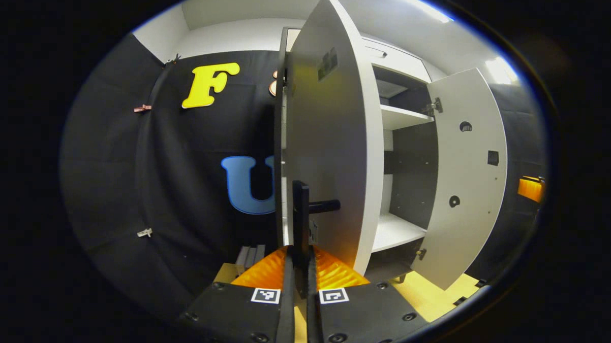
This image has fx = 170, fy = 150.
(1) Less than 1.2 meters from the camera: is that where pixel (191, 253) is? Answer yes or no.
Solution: Yes.
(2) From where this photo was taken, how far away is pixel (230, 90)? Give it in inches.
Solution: 18.7
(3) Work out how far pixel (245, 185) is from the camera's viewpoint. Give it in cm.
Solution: 51.4
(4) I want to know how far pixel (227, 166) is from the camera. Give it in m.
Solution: 0.499
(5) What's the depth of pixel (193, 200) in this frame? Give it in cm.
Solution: 48.7
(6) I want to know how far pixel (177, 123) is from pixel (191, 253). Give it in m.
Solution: 0.623
